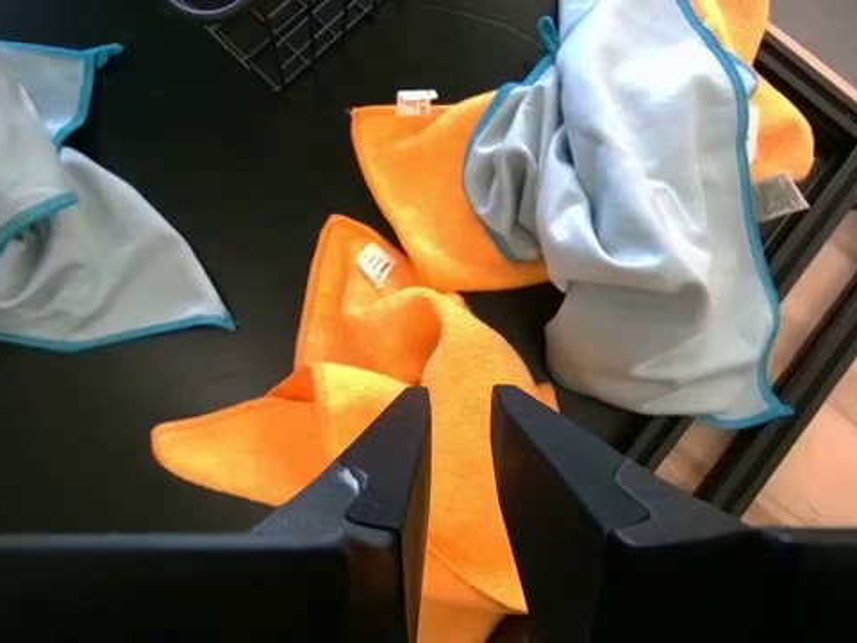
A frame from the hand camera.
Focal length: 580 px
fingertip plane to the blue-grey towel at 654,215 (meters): 0.166
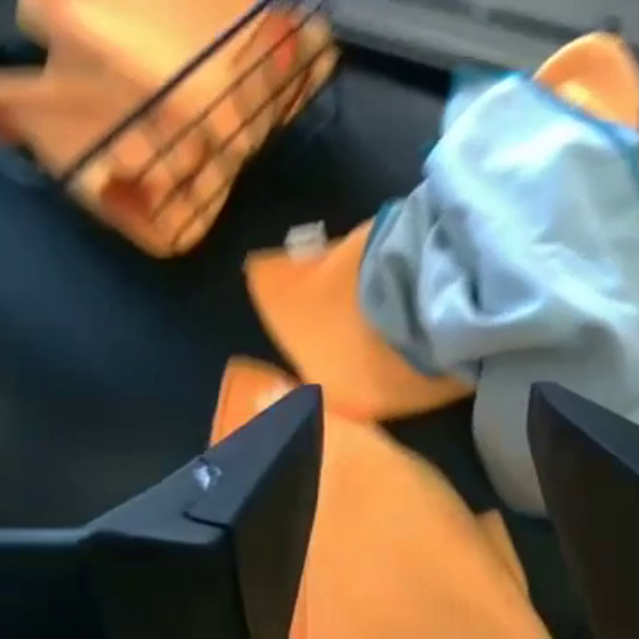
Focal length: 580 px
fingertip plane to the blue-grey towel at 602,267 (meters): 0.153
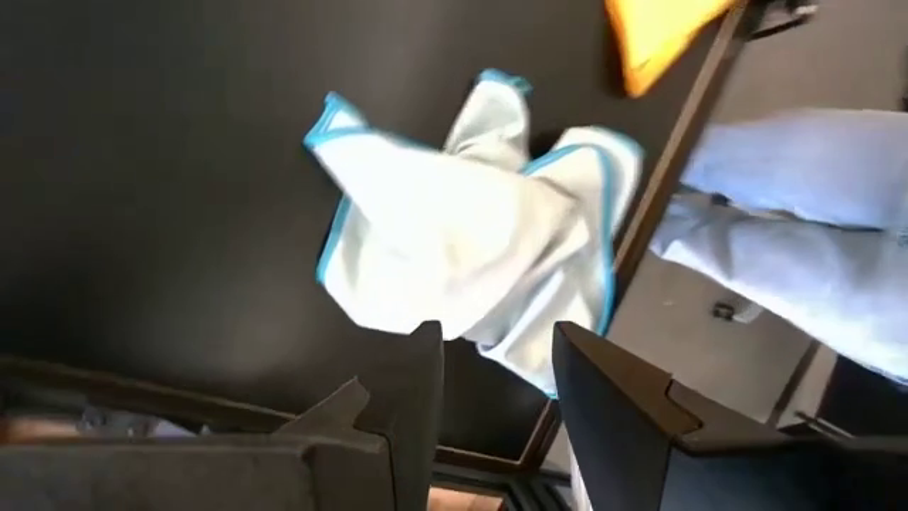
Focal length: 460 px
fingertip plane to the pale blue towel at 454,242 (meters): 0.153
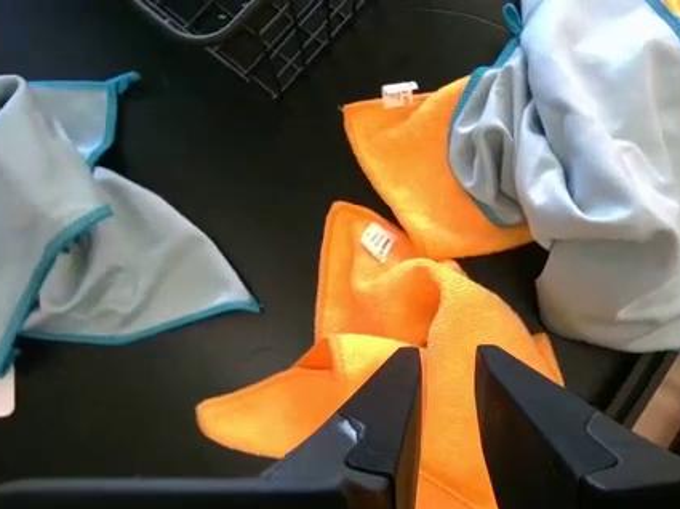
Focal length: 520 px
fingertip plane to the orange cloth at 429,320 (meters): 0.180
